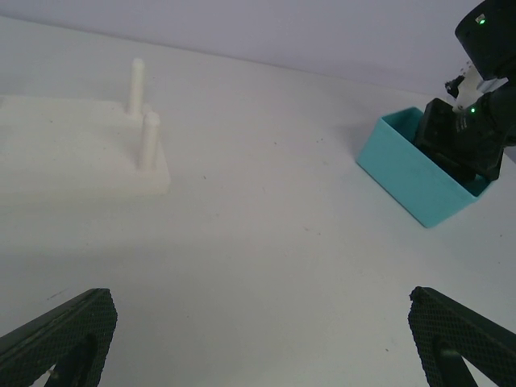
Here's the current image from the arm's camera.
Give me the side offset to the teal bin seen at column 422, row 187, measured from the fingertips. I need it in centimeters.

right: 19.6 centimeters

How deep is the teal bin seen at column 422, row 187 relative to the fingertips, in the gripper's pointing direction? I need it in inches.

10.7 inches

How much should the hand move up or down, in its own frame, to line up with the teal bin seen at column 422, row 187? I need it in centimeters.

down: 7.9 centimeters

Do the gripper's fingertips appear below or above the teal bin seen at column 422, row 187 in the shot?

below

